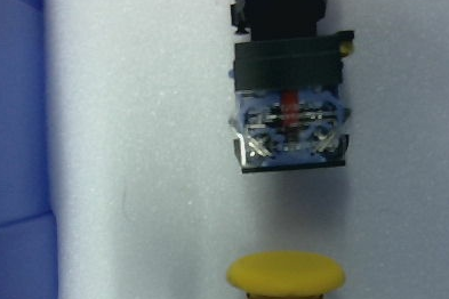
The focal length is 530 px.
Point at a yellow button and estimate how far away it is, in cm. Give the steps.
Location: (287, 273)
Opposite edges: (227, 274), (344, 274)
Size in pixels = 344 − 227 = 117 px
Physical size ≈ 3.9 cm
Depth = focal length × physical size / size in pixels = 530 × 3.9 / 117 = 17.7 cm
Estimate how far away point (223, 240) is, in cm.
19.2
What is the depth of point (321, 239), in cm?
19.2
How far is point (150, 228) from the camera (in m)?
0.19
